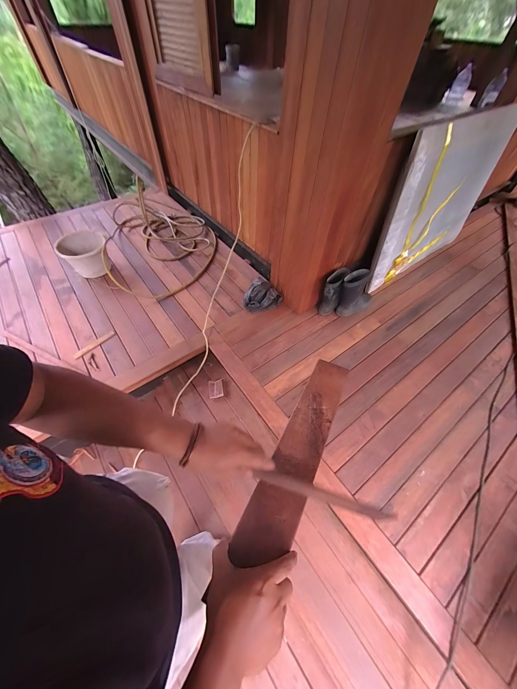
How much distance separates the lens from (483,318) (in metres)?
1.588

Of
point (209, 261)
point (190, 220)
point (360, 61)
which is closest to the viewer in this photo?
point (360, 61)

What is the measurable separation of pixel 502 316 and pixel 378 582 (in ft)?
5.641

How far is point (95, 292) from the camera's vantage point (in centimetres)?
149.2

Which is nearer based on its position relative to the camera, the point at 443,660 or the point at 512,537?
the point at 443,660

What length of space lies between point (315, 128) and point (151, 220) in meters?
1.413

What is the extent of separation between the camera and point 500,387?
1.279 m

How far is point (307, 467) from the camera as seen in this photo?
478 mm

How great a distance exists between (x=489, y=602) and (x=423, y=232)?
1.788 m

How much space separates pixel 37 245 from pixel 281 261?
1.721 metres

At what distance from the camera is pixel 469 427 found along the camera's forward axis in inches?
44.73

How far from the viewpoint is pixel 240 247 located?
1643 millimetres

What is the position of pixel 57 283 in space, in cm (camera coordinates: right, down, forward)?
(-123.7, -37.5, 154.2)

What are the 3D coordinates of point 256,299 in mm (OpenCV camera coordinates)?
(-9, -256, 1412)

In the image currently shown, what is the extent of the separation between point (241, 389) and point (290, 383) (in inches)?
9.12

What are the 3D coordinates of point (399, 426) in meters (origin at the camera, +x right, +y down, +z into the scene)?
(0.621, 0.361, 1.101)

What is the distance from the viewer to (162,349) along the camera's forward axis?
126.5cm

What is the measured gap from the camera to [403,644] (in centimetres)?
79.9

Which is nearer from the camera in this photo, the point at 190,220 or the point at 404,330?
the point at 404,330

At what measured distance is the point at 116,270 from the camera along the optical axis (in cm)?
149.4

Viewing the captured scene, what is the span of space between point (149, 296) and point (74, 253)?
0.516m

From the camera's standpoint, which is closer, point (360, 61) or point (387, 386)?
point (360, 61)

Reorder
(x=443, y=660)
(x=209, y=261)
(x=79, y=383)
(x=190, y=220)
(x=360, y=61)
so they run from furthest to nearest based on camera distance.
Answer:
(x=190, y=220)
(x=209, y=261)
(x=443, y=660)
(x=360, y=61)
(x=79, y=383)
